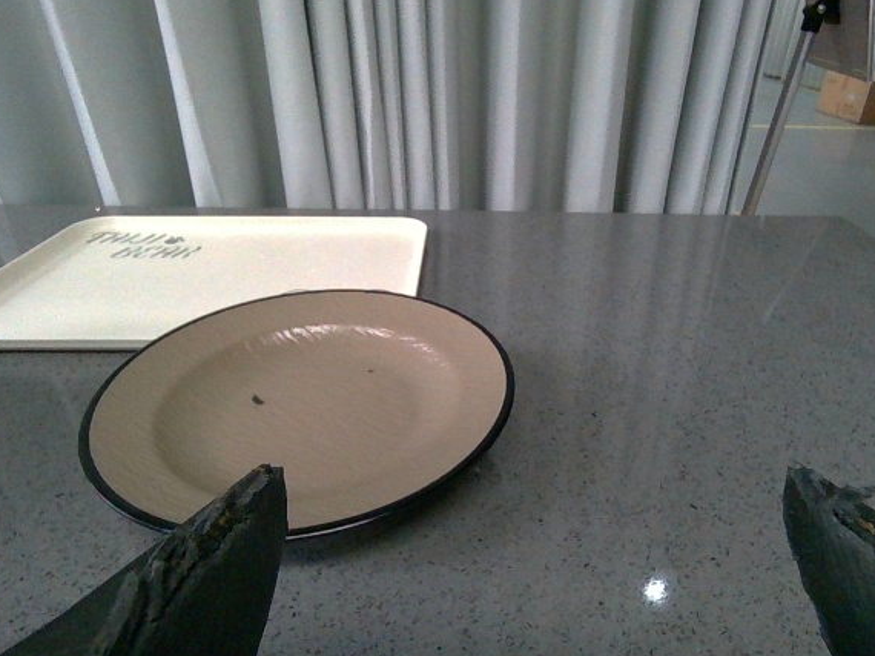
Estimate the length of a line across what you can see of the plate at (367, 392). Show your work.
Physical size ≈ 21.0 cm
Edge pixels: (86, 414), (508, 414)
Apparent size = 508 - 86 = 422 px
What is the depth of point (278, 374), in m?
0.383
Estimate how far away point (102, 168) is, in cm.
71.7
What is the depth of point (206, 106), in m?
0.675
